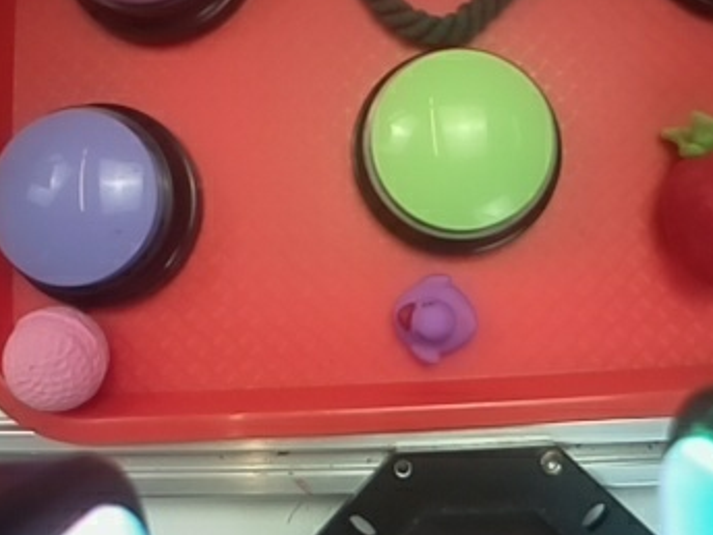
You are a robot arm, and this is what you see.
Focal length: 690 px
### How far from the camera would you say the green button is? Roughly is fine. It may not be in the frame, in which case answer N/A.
About 27 cm

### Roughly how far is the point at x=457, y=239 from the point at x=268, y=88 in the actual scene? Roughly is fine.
About 11 cm

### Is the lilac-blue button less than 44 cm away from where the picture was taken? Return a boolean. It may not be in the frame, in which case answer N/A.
True

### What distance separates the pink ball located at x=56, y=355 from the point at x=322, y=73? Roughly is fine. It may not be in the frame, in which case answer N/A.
About 16 cm

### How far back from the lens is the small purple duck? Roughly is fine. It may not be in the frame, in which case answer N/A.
About 28 cm

